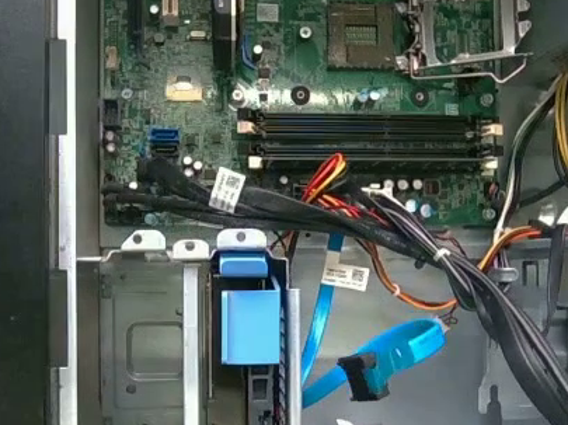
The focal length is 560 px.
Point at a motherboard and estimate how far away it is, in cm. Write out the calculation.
Pixel: (261, 34)
Edge pixels: (104, 67), (474, 67)
Size in the image = 474 - 104 = 370 px
Physical size ≈ 22.4 cm
Depth = focal length * physical size / size in the image = 560 * 22.4 / 370 = 33.9 cm
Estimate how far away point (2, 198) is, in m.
0.176
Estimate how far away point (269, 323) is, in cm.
19.8
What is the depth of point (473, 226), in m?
0.354
